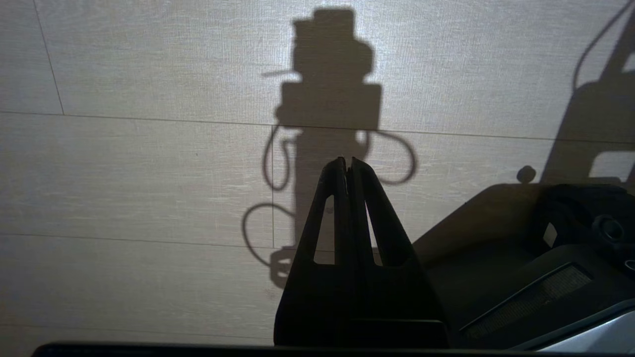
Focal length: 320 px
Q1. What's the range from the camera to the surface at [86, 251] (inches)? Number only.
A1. 20.9

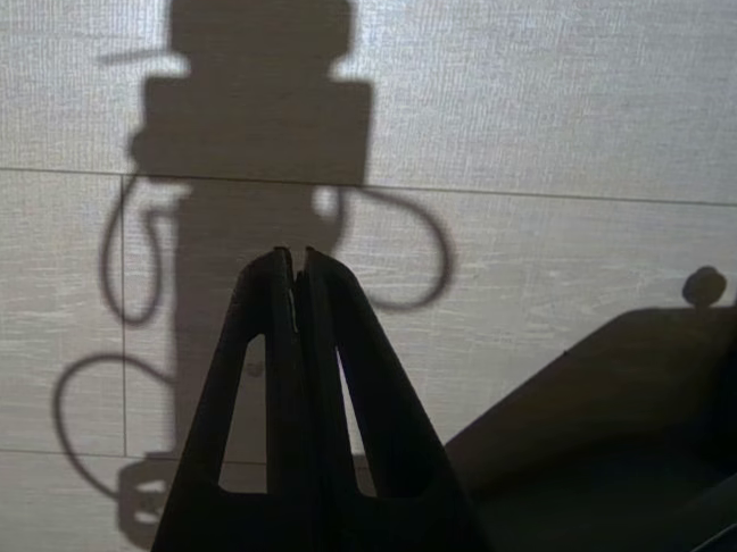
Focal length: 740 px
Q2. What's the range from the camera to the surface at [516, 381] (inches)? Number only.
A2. 20.1

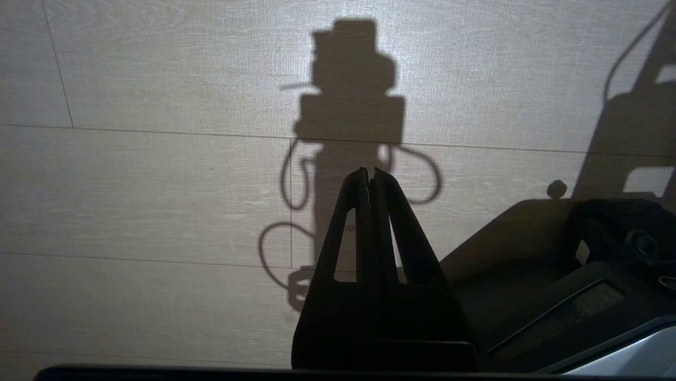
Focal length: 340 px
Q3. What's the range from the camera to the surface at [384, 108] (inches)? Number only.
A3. 17.0

